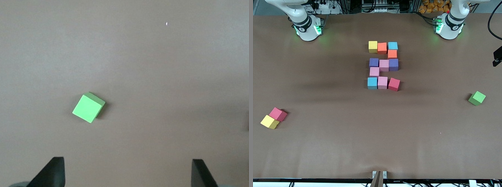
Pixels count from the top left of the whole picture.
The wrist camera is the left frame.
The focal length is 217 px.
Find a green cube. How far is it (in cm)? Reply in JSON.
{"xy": [88, 108], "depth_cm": 58.9}
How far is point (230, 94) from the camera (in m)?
0.642
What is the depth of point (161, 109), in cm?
64.7
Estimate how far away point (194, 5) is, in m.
0.617
